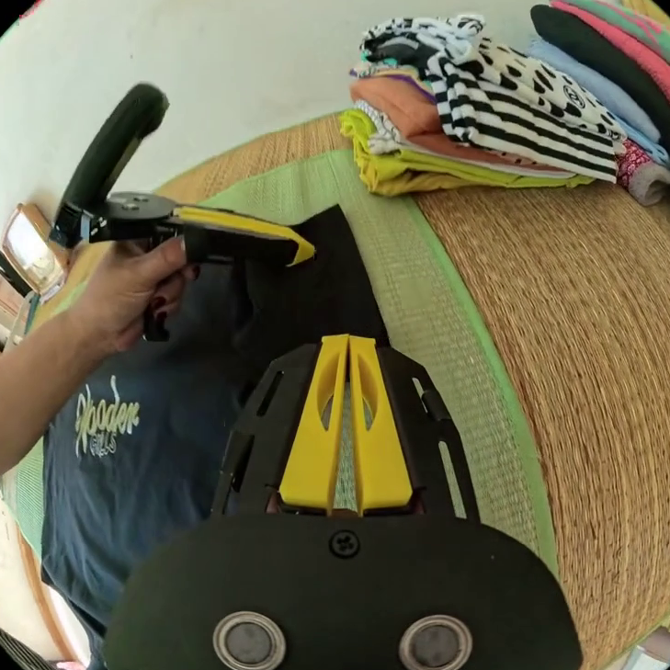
Tell me: the spot at column 213, row 175 or the spot at column 165, row 485, which is nearer the camera?
Answer:
The spot at column 165, row 485 is nearer.
Tell me: the spot at column 454, row 343 or the spot at column 340, row 274, which is nearer the camera?
Answer:
The spot at column 454, row 343 is nearer.
Tell me: the spot at column 539, row 213 or the spot at column 569, row 278, which is nearer the camera?
Answer:
The spot at column 569, row 278 is nearer.
Guess how far the spot at column 437, row 295 is from the lens. Report lengths in cm. No need to be exact.
Answer:
I'd estimate 20 centimeters.
If you measured straight from the spot at column 165, row 485 to the spot at column 569, row 278 with a ruler, what would you get? Report lengths in cm. No need to be exact.
Answer:
Approximately 42 centimeters.
